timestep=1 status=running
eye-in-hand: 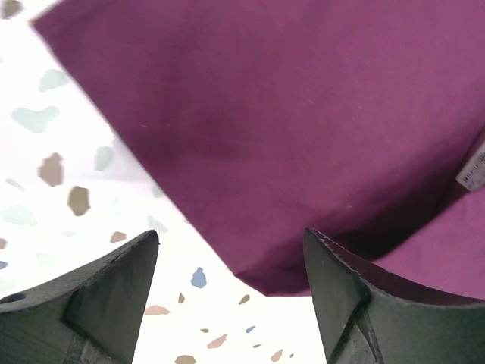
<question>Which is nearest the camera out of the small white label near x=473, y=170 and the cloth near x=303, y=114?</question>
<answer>cloth</answer>
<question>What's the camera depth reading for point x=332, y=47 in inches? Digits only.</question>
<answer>6.7</answer>
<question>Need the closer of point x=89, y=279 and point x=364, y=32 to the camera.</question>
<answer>point x=89, y=279</answer>
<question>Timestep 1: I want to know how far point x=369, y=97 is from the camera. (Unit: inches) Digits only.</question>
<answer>7.5</answer>
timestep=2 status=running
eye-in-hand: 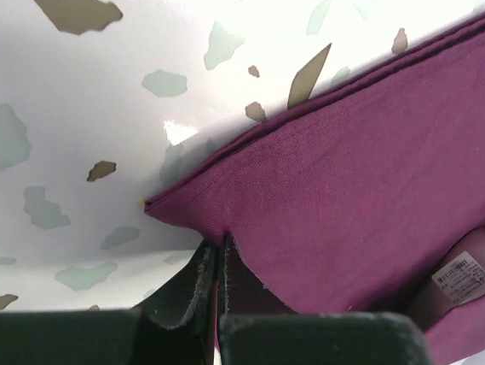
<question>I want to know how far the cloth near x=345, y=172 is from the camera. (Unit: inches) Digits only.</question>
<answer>6.3</answer>
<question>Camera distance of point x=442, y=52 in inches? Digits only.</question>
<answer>5.6</answer>
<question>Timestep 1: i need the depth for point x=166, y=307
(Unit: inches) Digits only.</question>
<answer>9.1</answer>
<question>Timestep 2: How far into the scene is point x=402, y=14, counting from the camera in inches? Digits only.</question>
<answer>5.0</answer>
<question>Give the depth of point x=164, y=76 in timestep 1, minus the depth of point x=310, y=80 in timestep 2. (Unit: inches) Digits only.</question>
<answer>1.1</answer>
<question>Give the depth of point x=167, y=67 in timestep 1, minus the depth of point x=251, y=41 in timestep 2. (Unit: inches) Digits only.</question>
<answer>1.8</answer>
